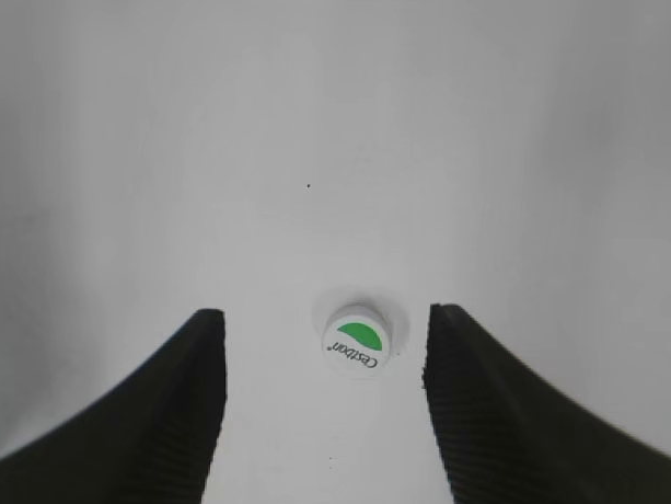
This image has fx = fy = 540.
Q1. When you look at this picture and think about how far things are from the camera, which would you say is nearer, the spot at [599, 206] or the spot at [499, 388]?
A: the spot at [599, 206]
B: the spot at [499, 388]
A1. B: the spot at [499, 388]

Q2. When you look at this picture and think about how far things are from the camera, which would you say is nearer, the spot at [287, 485] or the spot at [192, 14]?
A: the spot at [287, 485]
B: the spot at [192, 14]
A2. B: the spot at [192, 14]

Q3. Give me the direct distance from the cap @ [357, 338] to the spot at [523, 134].
A: 4 centimetres
B: 7 centimetres
C: 11 centimetres
D: 18 centimetres
A3. C: 11 centimetres

Q4. How far is the cap @ [357, 338] from me, looking through this camera?
A: 24 centimetres
B: 11 centimetres
C: 50 centimetres
D: 6 centimetres
A4. A: 24 centimetres

Q5. what depth is the spot at [552, 283] at
A: 24 centimetres
B: 38 centimetres
C: 15 centimetres
D: 9 centimetres
A5. A: 24 centimetres

Q6. Work out how far the spot at [192, 14] is from the spot at [499, 388].
A: 99 centimetres
B: 21 centimetres
C: 215 centimetres
D: 46 centimetres
A6. B: 21 centimetres

